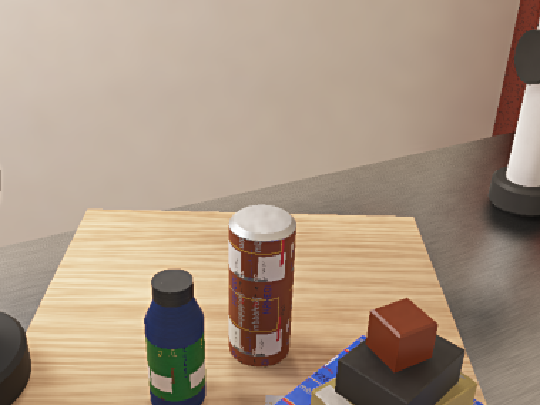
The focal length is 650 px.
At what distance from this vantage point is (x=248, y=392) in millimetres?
528

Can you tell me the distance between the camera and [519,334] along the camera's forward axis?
23.65 inches

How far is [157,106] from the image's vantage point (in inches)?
41.05

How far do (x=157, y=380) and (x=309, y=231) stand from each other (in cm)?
30.9

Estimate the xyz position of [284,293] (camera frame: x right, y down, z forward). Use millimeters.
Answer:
(12, 73, 520)

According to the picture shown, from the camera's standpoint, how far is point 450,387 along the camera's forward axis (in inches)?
16.12

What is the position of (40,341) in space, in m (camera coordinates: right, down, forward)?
(-0.201, 0.122, 0.576)

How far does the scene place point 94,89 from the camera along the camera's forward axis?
0.981m

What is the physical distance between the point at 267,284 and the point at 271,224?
4.7 cm

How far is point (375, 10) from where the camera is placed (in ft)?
3.829

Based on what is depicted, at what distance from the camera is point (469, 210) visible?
811 millimetres

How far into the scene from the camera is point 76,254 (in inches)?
27.49
